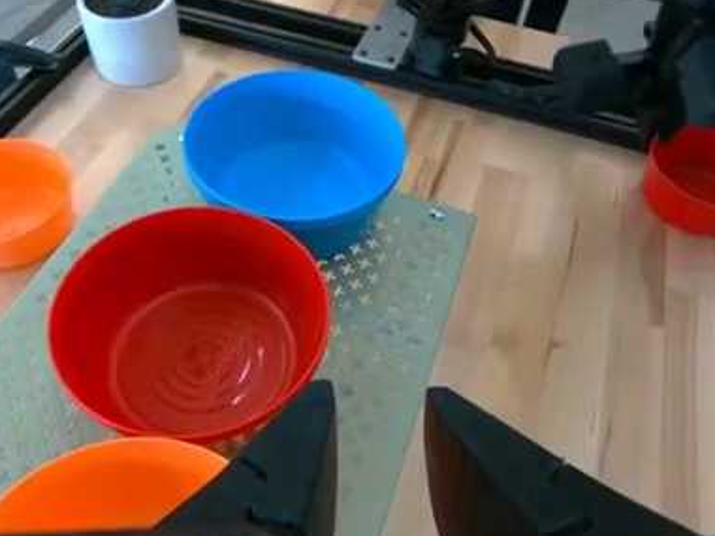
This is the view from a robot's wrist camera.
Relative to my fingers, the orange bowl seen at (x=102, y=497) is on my left.
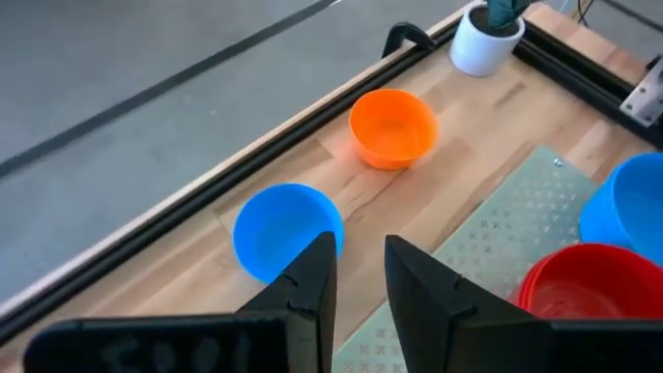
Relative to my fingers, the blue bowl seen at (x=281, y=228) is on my left.
